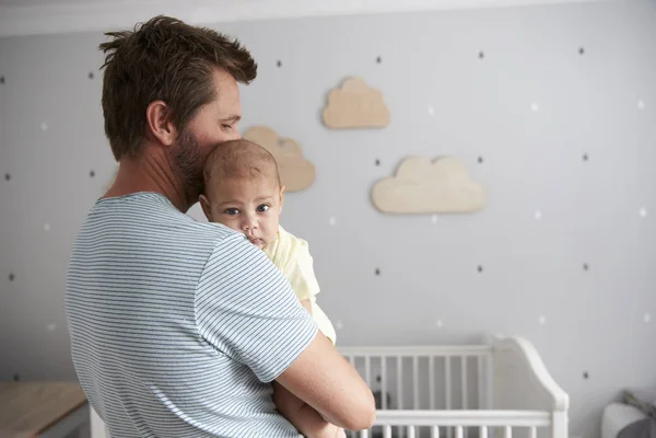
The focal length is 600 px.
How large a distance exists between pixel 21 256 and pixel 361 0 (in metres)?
1.68

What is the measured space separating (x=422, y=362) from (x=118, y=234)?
180 cm

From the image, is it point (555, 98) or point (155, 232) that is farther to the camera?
point (555, 98)

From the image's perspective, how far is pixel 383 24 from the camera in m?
2.27

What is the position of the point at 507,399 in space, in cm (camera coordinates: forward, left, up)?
(206, -62, -62)

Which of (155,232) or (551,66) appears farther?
(551,66)

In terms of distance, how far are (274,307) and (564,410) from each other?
118cm

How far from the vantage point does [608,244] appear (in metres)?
2.23

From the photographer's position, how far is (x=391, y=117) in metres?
2.27

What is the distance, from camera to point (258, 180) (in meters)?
1.02

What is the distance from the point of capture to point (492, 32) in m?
2.24

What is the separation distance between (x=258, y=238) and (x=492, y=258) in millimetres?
1439

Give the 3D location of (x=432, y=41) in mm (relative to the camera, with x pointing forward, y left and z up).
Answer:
(2254, -393, 670)

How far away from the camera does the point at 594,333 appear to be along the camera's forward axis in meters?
2.25

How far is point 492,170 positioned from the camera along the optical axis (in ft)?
7.39

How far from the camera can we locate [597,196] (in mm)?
2229

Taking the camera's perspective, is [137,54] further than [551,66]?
No

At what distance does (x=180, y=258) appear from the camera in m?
0.68

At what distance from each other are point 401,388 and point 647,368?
917mm

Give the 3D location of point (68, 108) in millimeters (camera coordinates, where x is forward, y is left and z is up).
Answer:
(2391, 1038, 439)

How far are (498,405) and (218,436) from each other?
1671mm
